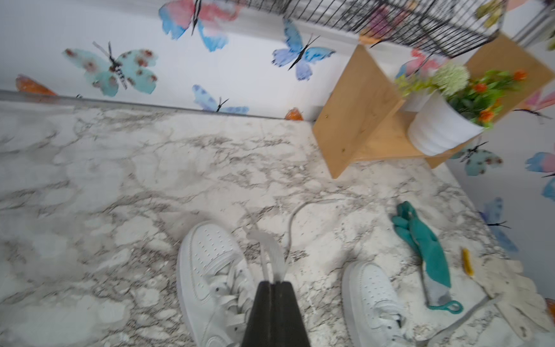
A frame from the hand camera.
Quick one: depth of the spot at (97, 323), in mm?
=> 272 millimetres.
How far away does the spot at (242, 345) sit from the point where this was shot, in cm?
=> 6.1 centimetres.
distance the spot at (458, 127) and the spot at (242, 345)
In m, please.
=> 0.569 metres.
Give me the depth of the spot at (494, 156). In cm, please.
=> 62.2 centimetres.
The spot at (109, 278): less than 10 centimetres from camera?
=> No.
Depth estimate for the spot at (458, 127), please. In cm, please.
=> 45.5 centimetres.
